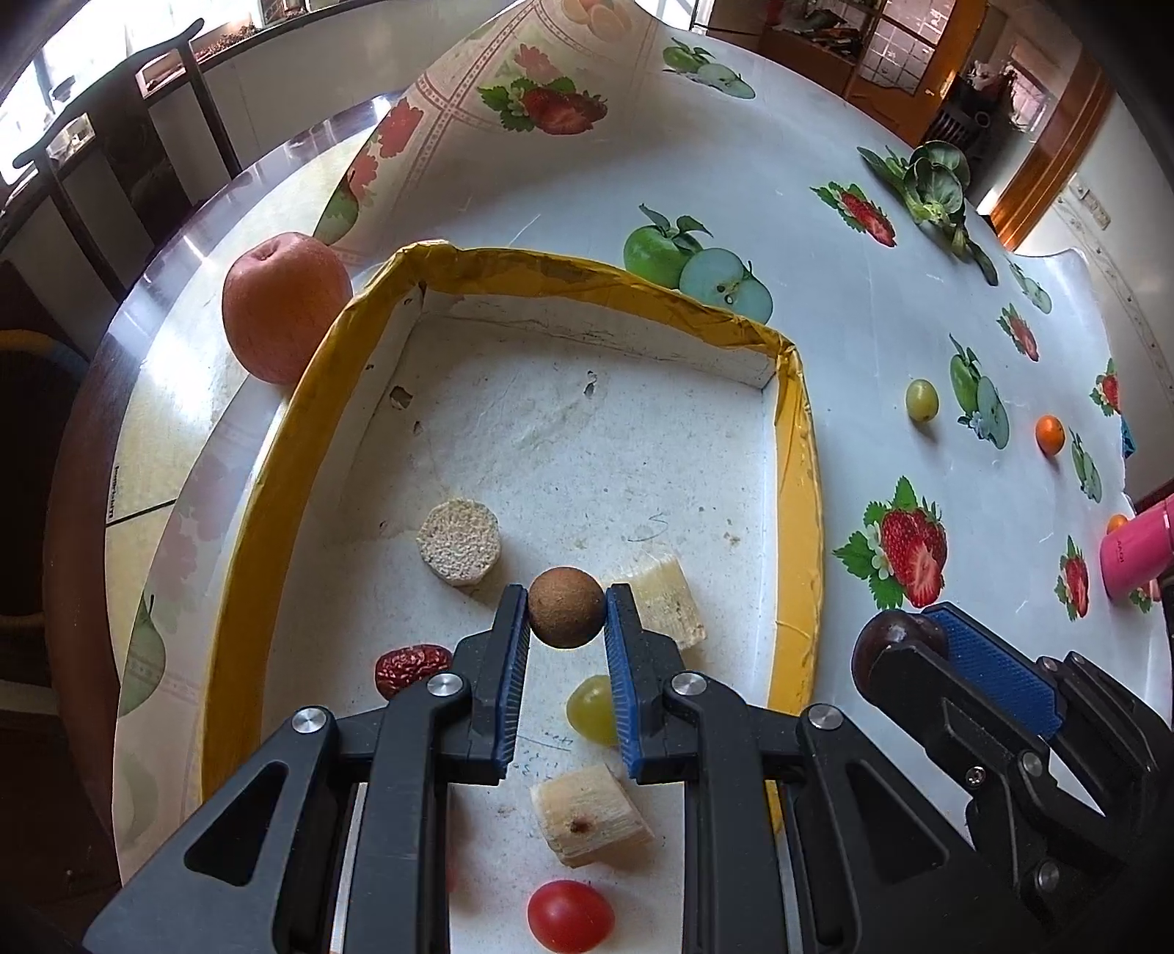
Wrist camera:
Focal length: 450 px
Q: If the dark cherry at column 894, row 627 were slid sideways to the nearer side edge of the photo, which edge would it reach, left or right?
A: right
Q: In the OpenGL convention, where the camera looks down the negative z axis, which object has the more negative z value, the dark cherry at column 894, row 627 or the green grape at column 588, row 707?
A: the green grape
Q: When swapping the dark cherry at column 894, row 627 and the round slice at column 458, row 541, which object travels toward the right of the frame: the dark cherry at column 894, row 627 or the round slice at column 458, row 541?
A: the round slice
